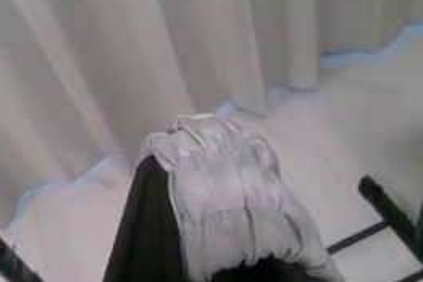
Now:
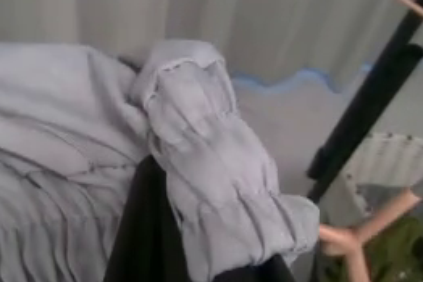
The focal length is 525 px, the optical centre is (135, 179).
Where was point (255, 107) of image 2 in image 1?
[368, 76]
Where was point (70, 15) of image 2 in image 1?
[162, 43]
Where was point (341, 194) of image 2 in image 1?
out of view
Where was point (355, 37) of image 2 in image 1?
out of view
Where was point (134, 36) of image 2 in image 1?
[226, 44]
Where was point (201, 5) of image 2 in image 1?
out of view
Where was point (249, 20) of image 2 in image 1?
out of view
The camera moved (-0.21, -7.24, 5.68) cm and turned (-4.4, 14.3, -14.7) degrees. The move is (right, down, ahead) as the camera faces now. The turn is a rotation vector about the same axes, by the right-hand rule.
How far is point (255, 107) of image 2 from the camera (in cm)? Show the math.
In image 1: (368, 76)
Lens distortion: small
Without the rotation = (368, 76) rotated by (4.4, -14.3, 14.7) degrees = (249, 86)
Shift in y = 86 − 107 = -21 px
Pixels from centre = 86 − 179 = -93 px
Depth = (focal length × move down − pixels from centre × move ahead) / shift = (525 × (-7.24) − (-93) × 5.68) / (-21) = (-3801 − (-528.24)) / (-21) = -3272.76 / (-21) = 155.8 cm
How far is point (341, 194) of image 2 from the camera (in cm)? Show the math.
In image 1: out of view, so can't triangulate
Estimated depth ≈ 92.3 cm
